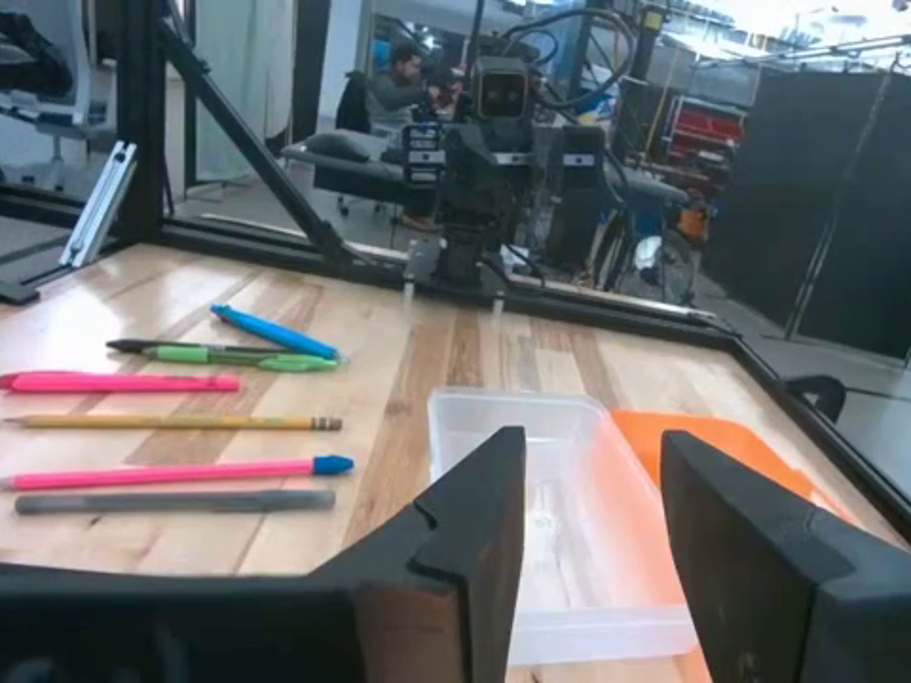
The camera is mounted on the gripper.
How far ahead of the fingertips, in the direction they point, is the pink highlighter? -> 26.7 cm.
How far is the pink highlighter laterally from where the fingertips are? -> Left by 32.8 cm.
